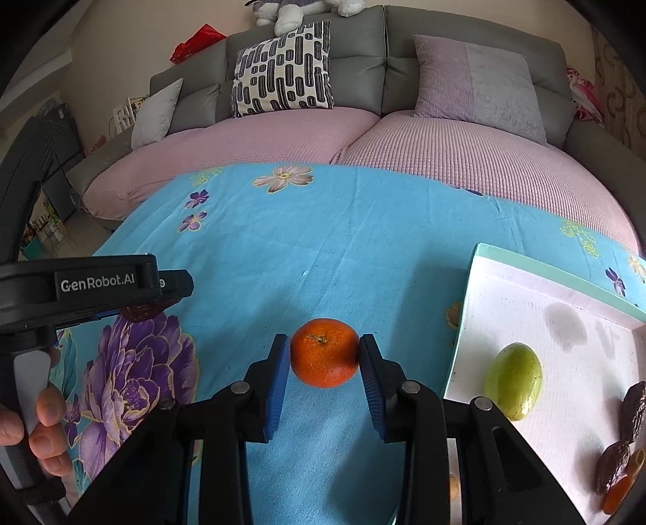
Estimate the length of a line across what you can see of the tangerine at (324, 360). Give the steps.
Actual span: about 3.9 cm
Opposite edges: (324, 318), (324, 389)
Span in pixels = 389 - 318 = 71 px
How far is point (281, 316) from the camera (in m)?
0.19
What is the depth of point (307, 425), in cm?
13.1
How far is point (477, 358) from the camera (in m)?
0.14
